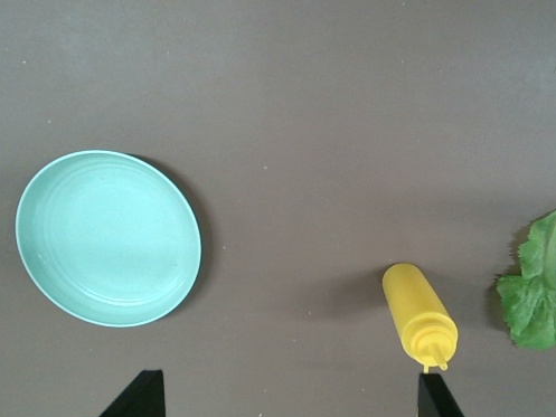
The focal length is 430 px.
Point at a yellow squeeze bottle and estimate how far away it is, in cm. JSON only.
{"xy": [417, 313], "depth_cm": 36.6}
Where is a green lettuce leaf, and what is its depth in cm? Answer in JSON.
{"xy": [547, 286], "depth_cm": 48.4}
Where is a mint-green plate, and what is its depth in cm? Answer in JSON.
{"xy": [109, 237], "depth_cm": 48.2}
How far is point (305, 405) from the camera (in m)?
0.541
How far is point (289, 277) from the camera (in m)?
0.497
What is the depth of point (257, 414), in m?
0.545
